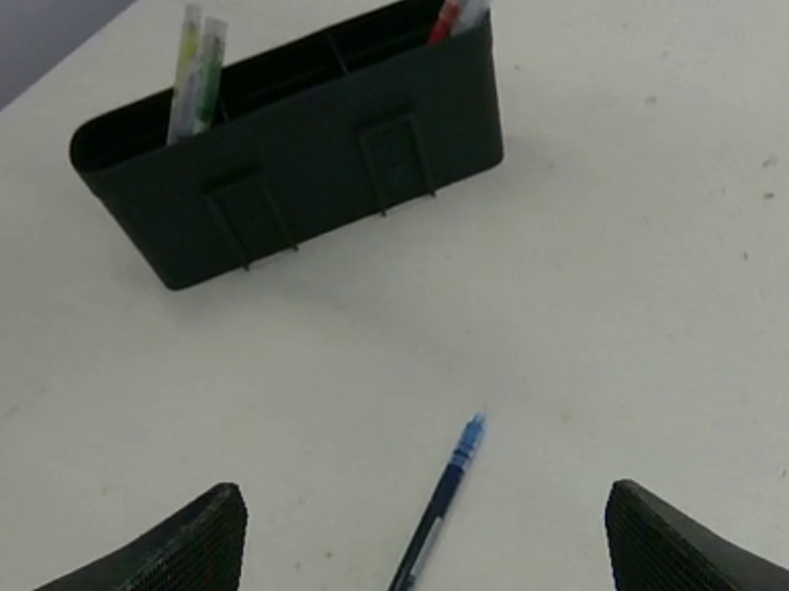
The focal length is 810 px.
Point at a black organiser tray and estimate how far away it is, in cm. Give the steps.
Position in the image: (342, 123)
Opposite edges: (112, 214), (493, 67)
Size in pixels = √((493 - 112)² + (214 - 67)²) = 408 px
Real size ≈ 22.6 cm
Distance from the camera = focal length × real size / size in pixels = 810 × 22.6 / 408 = 44.9 cm
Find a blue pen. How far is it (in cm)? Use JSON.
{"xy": [432, 520], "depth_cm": 38.0}
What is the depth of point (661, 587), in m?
0.118
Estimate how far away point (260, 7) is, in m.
0.659
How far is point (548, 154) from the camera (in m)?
0.504
